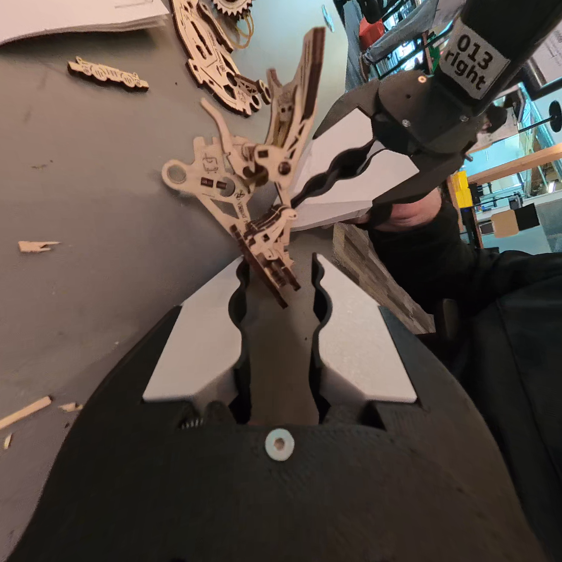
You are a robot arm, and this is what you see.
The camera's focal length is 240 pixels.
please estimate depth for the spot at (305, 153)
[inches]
Estimated at 6.0 inches.
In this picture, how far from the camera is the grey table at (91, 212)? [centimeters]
It's roughly 9.7 centimeters from the lens.
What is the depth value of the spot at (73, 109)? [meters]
It's roughly 0.097 meters from the lens.
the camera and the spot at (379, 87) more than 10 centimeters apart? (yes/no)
Yes.
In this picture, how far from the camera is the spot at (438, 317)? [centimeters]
Its depth is about 33.2 centimeters.
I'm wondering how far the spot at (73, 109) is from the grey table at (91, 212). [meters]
0.044 meters or so.
